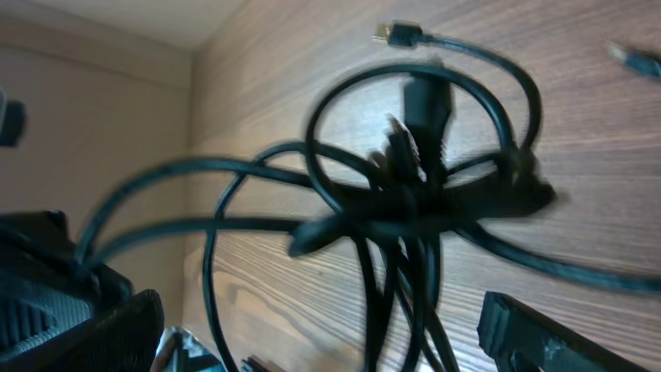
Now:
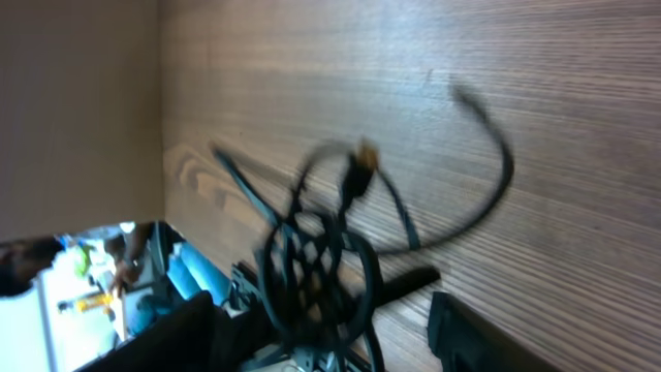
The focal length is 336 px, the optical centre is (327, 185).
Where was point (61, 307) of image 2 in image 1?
out of view
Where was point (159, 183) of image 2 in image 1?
[179, 288]
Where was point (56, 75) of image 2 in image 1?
[101, 196]
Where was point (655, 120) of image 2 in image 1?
[545, 166]
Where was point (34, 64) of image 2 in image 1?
[86, 188]
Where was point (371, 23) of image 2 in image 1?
[342, 127]
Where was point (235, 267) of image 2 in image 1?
[245, 362]
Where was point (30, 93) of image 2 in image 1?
[79, 212]
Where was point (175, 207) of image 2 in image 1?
[191, 310]
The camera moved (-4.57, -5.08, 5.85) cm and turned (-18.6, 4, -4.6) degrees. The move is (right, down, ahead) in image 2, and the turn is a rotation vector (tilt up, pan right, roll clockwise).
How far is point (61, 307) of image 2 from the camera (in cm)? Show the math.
Match in image 1: out of view, so can't triangulate
Depth by eye: about 233.2 cm
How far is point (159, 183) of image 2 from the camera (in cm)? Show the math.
Match in image 1: (179, 288)
Lens distortion: small
Without the rotation = (179, 288) rotated by (18.6, -4, 4.6) degrees = (153, 165)
Parallax in y = 165 - 183 = -18 px
Pixels from centre = 165 - 185 = -20 px
Depth = (focal length * move down - pixels from centre * move ahead) / parallax = (336 * (-5.08) - (-20) * 5.85) / (-18) = (-1706.88 - (-117)) / (-18) = -1589.88 / (-18) = 88.3 cm
